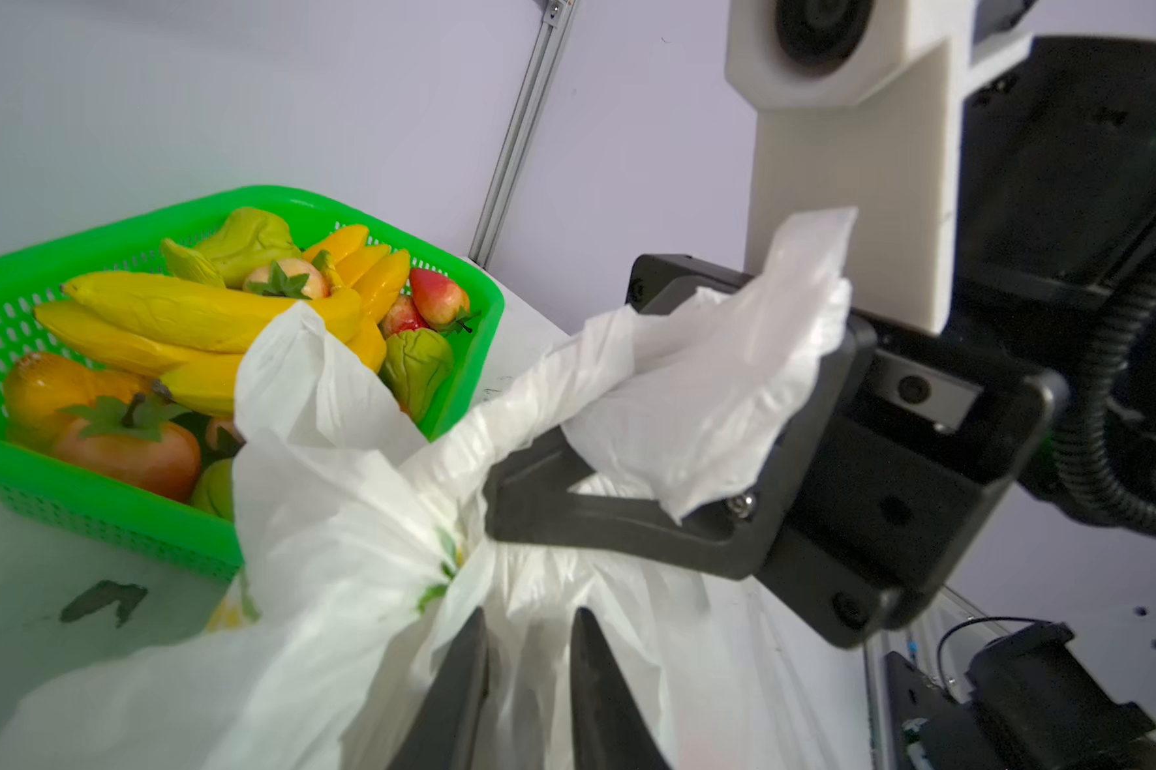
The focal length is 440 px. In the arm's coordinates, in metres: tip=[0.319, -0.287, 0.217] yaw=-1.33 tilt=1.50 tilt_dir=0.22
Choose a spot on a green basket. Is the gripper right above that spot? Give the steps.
Green basket: pixel (29, 272)
Where the gripper would land: (529, 640)
Error right in the image ≈ -0.267 m
Error up in the image ≈ 0.189 m
Image right, in the arm's axes = (cos(yaw), sin(yaw)) = (cos(-1.33), sin(-1.33)) = (0.238, -0.971)
Image up, in the arm's axes = (-sin(yaw), cos(yaw)) = (0.971, 0.238)
Move = error right × image right + error up × image up = -0.267 × (0.238, -0.971) + 0.189 × (0.971, 0.238) = (0.120, 0.304) m
Target = tip + move = (0.319, -0.287) + (0.120, 0.304) = (0.439, 0.017) m
Length of the move = √(0.120² + 0.304²) = 0.327 m
Lined up (within 0.02 m)? 0.327 ≥ 0.02, so no
